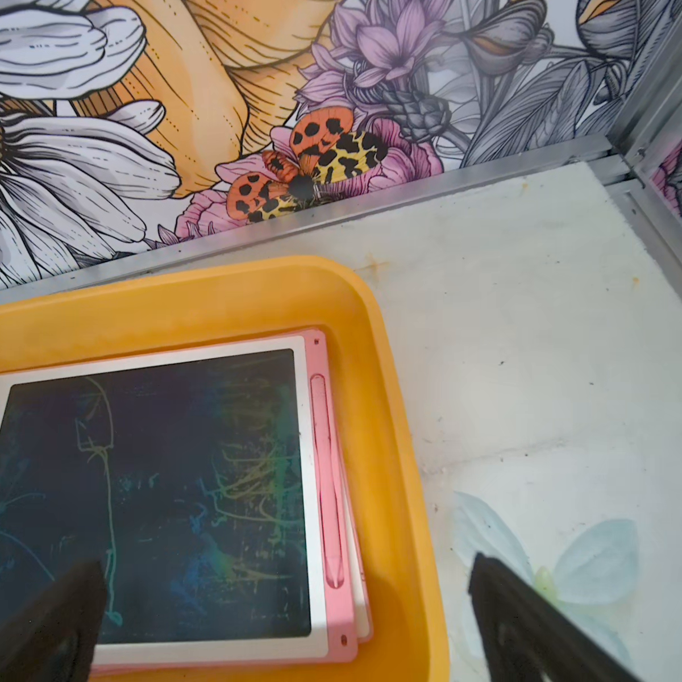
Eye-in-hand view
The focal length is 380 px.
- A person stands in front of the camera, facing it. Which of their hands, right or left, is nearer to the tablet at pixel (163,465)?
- Right.
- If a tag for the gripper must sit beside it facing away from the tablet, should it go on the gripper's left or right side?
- Right.
